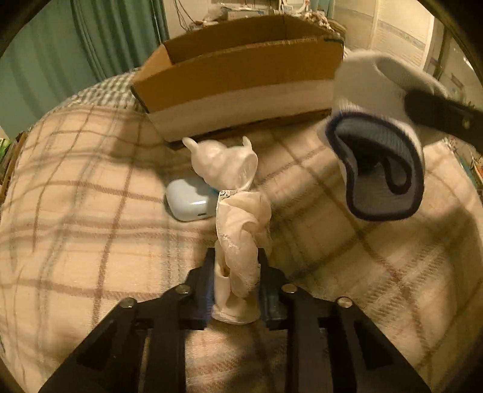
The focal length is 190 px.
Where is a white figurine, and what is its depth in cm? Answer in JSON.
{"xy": [223, 166], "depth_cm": 14.9}
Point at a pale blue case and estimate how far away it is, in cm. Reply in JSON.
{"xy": [189, 202], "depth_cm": 15.8}
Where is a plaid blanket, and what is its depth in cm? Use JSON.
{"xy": [91, 218], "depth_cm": 11.7}
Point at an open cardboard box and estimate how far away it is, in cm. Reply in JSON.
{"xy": [241, 82], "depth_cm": 14.4}
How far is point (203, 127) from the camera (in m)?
0.190
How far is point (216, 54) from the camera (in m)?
0.117
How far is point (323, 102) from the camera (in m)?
0.170
